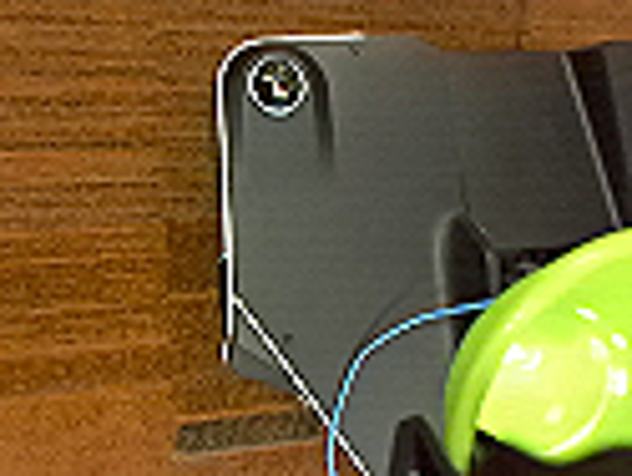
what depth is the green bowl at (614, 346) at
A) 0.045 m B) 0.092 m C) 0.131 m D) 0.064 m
C

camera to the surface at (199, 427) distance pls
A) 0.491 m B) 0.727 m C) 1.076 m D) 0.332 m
B

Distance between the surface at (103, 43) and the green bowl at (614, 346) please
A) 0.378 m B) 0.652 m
B

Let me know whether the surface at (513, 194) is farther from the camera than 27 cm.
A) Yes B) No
A

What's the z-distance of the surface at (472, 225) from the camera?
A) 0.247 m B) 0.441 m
B

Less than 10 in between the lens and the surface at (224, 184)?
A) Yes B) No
B

